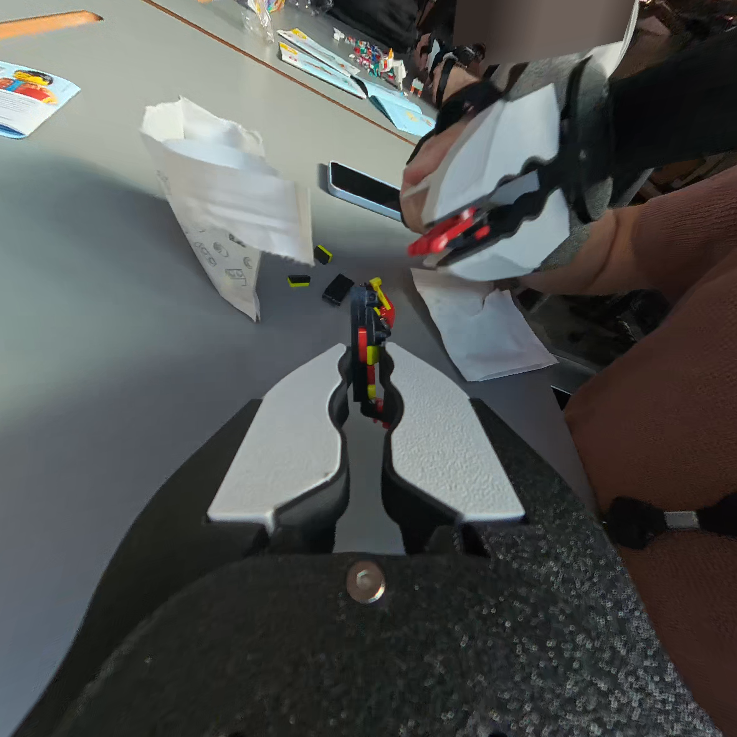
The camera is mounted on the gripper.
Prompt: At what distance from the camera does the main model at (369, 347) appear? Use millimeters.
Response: Roughly 129 millimetres.

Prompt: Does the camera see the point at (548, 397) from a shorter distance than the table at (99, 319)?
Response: No.

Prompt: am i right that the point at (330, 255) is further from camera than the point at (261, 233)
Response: Yes.

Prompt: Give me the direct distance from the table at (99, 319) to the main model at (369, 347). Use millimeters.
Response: It comes to 160 millimetres.

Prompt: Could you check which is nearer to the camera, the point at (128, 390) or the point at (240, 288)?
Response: The point at (128, 390) is closer to the camera.

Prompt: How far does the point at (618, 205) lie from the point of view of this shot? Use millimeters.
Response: The point at (618, 205) sits about 864 millimetres away.

